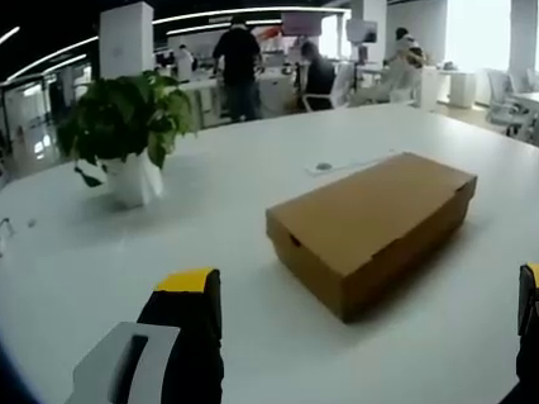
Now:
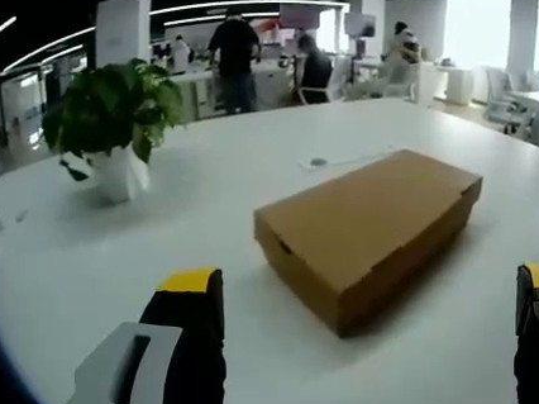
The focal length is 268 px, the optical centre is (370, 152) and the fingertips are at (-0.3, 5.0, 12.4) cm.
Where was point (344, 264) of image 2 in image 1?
[348, 253]
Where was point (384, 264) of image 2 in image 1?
[382, 253]
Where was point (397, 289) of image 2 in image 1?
[394, 280]
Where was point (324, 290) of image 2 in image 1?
[329, 278]
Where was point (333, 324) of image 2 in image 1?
[337, 311]
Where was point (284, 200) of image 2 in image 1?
[292, 200]
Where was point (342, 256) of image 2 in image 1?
[346, 246]
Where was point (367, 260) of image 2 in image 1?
[368, 250]
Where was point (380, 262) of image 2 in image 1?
[379, 251]
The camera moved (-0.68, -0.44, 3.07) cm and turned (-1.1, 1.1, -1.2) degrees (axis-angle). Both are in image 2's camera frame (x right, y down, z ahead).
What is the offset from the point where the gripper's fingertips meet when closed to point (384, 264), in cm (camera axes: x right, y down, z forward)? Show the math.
In image 1: (382, 253)
Lens distortion: small
Without the rotation = (382, 253) rotated by (1.1, -1.1, 1.2) degrees = (375, 247)
Parallax in y = 247 - 264 = -17 px
Pixels from centre = 247 - 152 = 95 px
Depth = (focal length × move down - pixels from centre × move ahead) / parallax = (268 × (-0.44) - 95 × 3.07) / (-17) = (-117.92 - 291.65) / (-17) = -409.57 / (-17) = 24.1 cm
Right of the camera ≈ 1.3 cm
Down from the camera ≈ 10.7 cm
From the fingertips = (right, down, depth) - fingertips = (1.3, 10.7, 24.1) - (-0.3, 5.0, 12.4) = (1.6, 5.7, 11.7) cm
Between the fingers? no
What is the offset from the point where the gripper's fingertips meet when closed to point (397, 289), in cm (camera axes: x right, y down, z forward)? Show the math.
In image 1: (394, 280)
Lens distortion: too large to triangulate
Depth by eye ≈ 29.2 cm
Right of the camera ≈ 3.3 cm
Down from the camera ≈ 16.5 cm
From the fingertips = (right, down, depth) - fingertips = (3.3, 16.5, 29.2) - (-0.3, 5.0, 12.4) = (3.6, 11.5, 16.8) cm
Between the fingers? no
